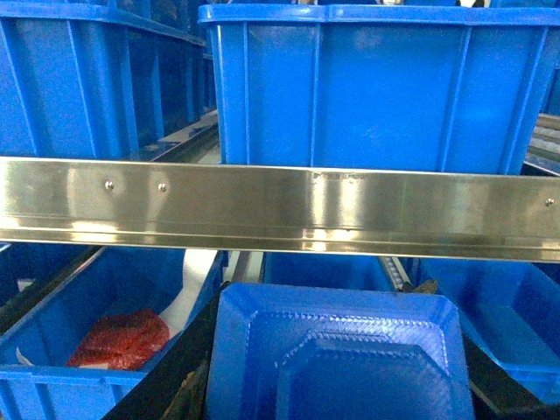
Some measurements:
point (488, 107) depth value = 0.339 m.
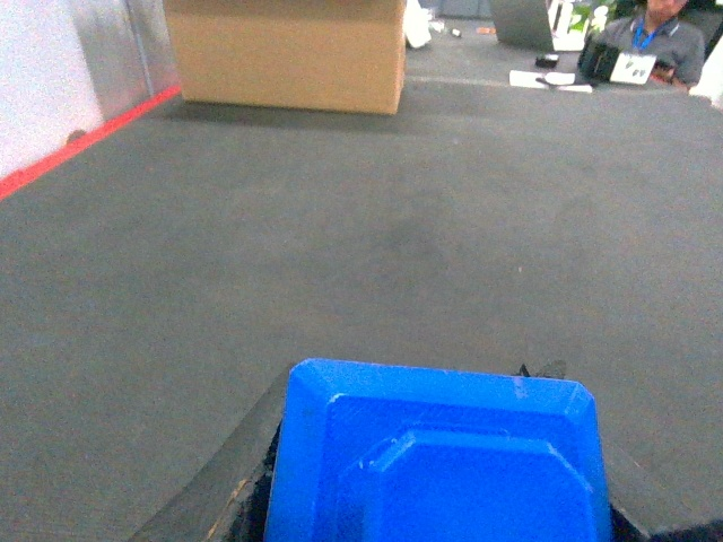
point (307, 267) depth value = 0.495 m.
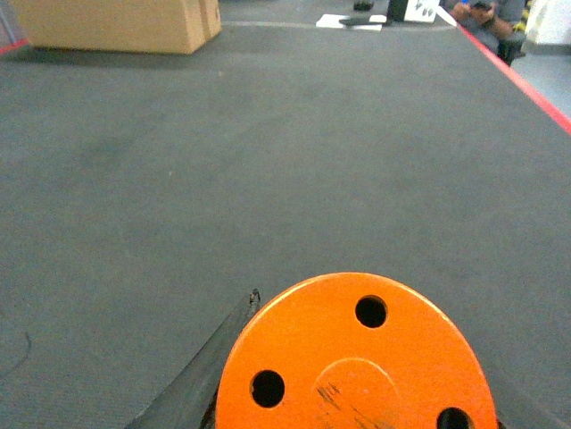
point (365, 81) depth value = 0.803 m.
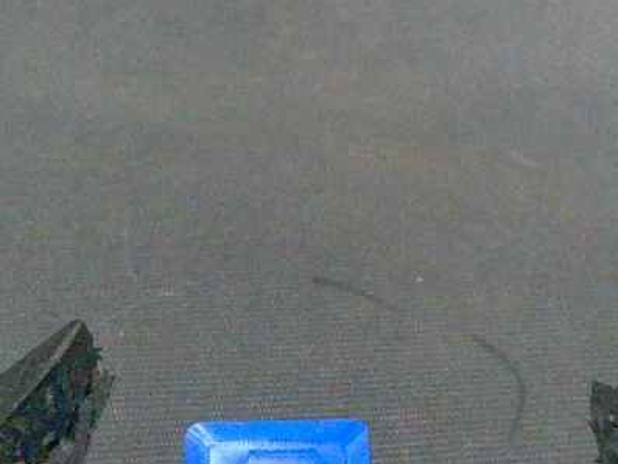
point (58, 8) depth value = 0.385 m.
